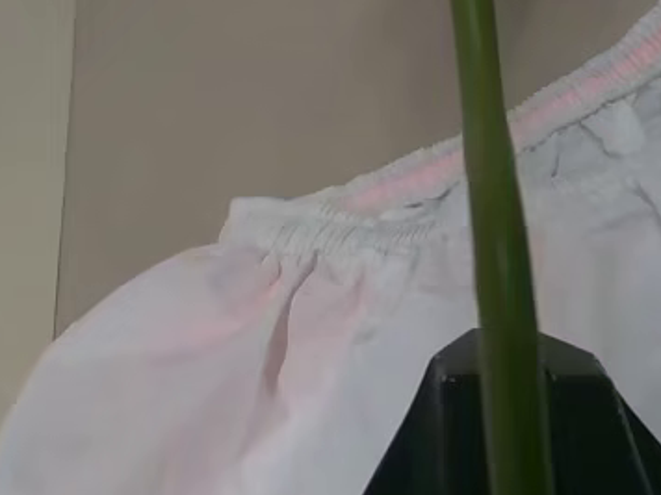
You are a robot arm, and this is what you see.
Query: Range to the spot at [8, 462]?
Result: 25.6 cm.
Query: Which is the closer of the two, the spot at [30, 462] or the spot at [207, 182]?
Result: The spot at [30, 462].
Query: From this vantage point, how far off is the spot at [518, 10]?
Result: 32.6 cm.
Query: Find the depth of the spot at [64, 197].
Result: 42.0 cm.
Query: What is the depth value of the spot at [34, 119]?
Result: 47.8 cm.
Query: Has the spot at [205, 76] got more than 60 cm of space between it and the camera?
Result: Nope.
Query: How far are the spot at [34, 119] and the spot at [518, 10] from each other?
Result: 30.4 cm.
